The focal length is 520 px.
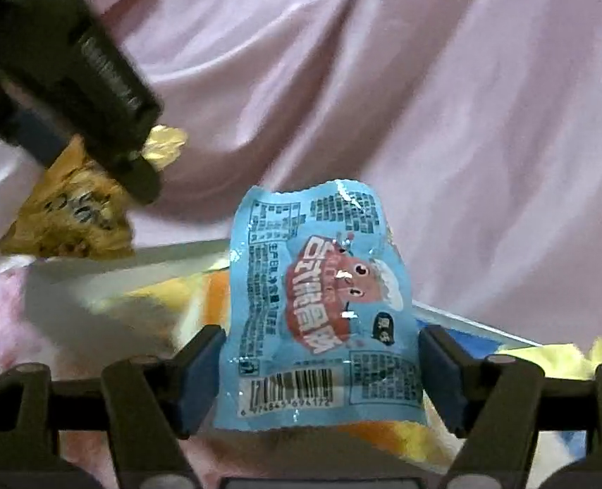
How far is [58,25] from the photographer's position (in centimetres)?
12.9

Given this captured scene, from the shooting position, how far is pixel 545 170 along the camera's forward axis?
0.468m

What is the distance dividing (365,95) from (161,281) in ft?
0.874

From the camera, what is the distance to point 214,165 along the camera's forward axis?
0.486 metres

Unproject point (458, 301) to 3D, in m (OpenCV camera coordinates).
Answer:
(0.161, 0.060, 0.519)

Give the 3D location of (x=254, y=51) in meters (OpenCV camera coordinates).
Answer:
(-0.045, -0.180, 0.464)

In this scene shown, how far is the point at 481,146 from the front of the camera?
1.715 ft

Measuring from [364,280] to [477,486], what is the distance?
0.303 feet

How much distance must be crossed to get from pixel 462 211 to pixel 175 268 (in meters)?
0.292

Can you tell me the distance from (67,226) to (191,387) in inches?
5.62

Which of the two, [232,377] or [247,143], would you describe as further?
[247,143]

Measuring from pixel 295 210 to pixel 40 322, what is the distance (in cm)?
20.1

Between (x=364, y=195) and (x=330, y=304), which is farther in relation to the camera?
(x=364, y=195)

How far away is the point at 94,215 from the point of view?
21.6 centimetres

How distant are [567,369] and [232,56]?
1.306 ft

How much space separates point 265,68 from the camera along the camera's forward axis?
0.478 metres

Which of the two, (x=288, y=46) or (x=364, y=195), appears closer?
(x=364, y=195)

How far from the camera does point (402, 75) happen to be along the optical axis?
1.774ft

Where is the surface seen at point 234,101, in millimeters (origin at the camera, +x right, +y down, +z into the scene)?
(-62, -132, 468)

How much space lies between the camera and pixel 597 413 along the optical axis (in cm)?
7.3

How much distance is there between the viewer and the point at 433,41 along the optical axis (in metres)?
0.542

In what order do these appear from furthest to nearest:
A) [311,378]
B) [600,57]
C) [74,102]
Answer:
[600,57]
[74,102]
[311,378]

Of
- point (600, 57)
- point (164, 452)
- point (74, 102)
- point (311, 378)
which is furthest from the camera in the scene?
point (600, 57)
